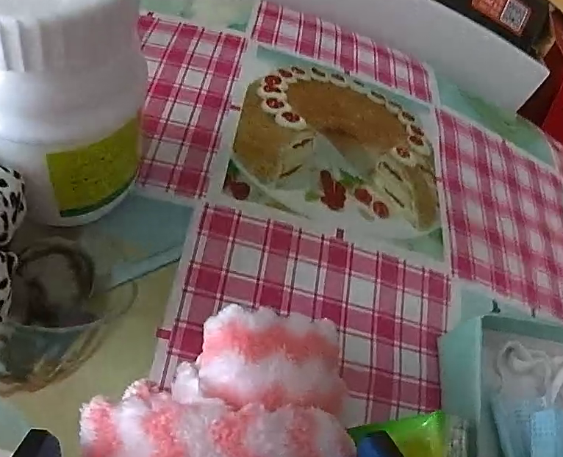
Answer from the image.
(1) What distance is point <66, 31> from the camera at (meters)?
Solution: 0.092 meters
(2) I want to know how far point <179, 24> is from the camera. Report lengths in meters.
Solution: 0.245 meters
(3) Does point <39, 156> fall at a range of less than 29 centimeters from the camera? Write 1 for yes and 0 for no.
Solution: 1
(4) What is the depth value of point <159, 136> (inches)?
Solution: 8.0 inches
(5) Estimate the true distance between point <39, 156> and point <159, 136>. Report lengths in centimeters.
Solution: 8.5 centimeters
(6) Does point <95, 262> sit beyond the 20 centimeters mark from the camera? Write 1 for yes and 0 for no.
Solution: 0
